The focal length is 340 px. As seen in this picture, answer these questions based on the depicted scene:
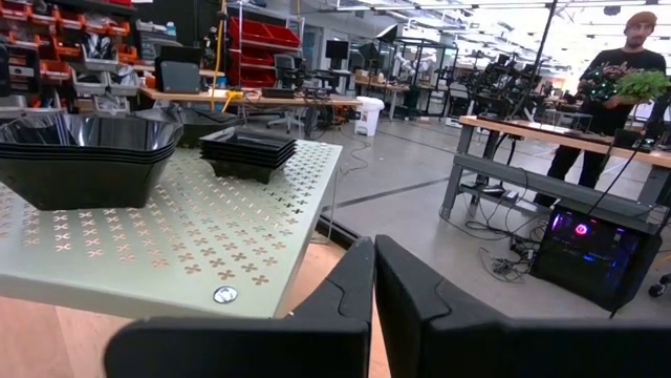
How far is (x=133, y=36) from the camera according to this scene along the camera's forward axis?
1.923 meters

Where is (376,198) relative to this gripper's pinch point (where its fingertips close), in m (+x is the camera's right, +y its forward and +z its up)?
(0.344, 2.844, -0.050)

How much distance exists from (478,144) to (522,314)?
61.38 inches

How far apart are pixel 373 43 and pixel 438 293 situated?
16.657ft

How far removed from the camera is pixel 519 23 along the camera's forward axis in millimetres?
4438

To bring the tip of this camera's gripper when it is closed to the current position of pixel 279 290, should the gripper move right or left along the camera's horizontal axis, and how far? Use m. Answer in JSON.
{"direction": "left", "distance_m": 0.035}

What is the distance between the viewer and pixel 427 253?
2.230 meters

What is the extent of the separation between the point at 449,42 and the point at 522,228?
10.354 ft

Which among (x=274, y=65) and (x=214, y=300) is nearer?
(x=214, y=300)

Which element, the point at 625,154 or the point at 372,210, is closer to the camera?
the point at 625,154

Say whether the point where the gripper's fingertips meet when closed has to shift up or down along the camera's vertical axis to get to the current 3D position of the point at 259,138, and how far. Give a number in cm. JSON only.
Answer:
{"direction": "up", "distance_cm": 6.4}

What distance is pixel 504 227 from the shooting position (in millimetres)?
2800

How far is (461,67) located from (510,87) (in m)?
3.004

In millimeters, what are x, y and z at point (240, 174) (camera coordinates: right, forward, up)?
(-77, 274, 13)

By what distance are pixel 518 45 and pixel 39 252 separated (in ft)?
17.739

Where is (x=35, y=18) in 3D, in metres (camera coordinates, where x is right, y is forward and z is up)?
(-1.465, 1.641, 0.840)

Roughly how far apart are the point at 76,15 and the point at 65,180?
2117mm

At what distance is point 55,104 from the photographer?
5.742 feet

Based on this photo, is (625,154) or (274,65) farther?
(274,65)

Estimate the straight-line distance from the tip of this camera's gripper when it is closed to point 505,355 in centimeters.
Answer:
7.4

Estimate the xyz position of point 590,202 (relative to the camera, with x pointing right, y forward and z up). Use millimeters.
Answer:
(1504, 1985, -65)

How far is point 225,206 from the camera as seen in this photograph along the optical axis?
222 millimetres

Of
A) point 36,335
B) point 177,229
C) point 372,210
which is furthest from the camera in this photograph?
point 372,210

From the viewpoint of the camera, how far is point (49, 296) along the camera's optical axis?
144 mm

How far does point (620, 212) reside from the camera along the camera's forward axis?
1903 millimetres

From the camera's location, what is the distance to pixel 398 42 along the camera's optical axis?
4748 mm

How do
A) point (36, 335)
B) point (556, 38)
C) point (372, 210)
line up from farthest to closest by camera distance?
point (556, 38), point (372, 210), point (36, 335)
